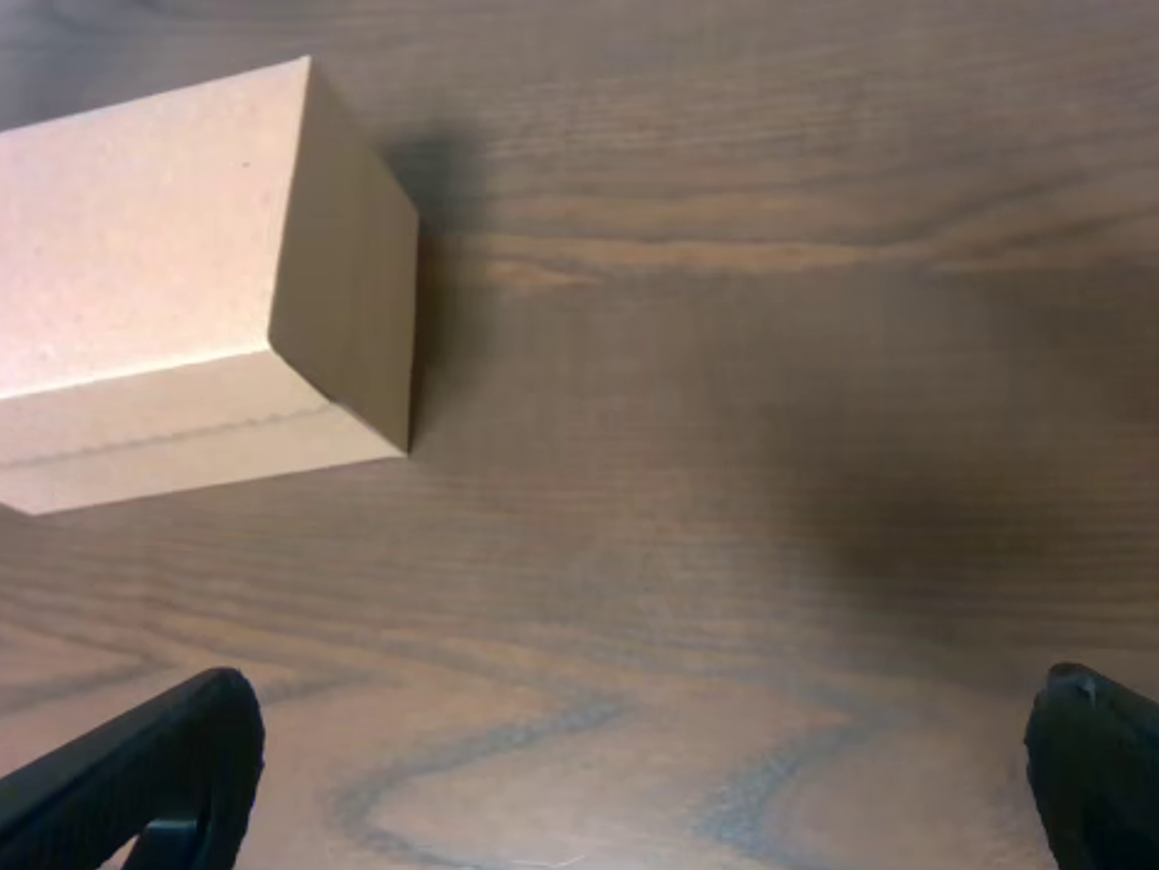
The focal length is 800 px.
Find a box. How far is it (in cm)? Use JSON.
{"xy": [138, 259], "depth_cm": 27.9}
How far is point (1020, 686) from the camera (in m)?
0.26
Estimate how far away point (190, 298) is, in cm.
26.6
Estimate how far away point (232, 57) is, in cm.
47.9
